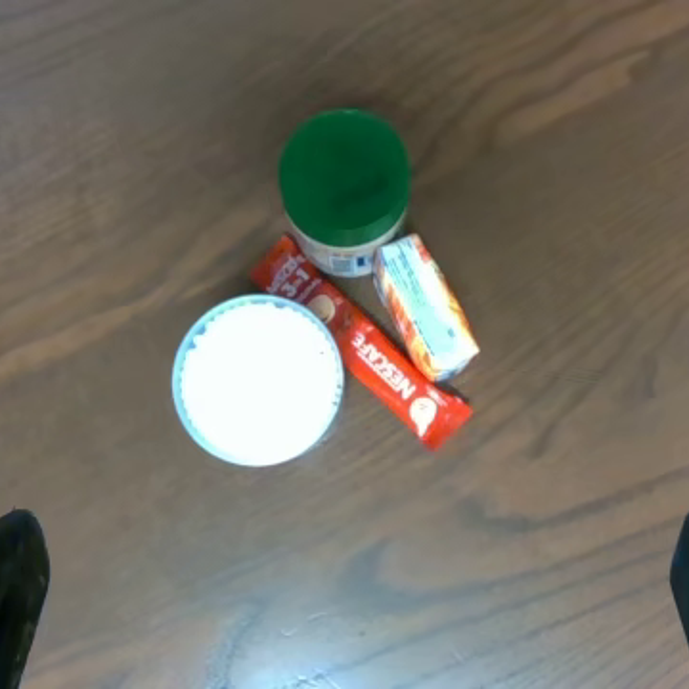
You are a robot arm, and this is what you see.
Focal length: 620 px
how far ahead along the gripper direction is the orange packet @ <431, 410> 23.3 cm
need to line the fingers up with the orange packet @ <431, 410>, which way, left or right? right
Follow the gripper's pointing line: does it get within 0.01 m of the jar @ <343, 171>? no
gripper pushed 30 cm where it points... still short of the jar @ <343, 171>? no
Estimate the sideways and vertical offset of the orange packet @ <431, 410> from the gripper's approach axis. right: 4.3 cm, down: 11.0 cm
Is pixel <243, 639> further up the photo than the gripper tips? no
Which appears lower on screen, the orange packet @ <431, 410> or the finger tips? the finger tips
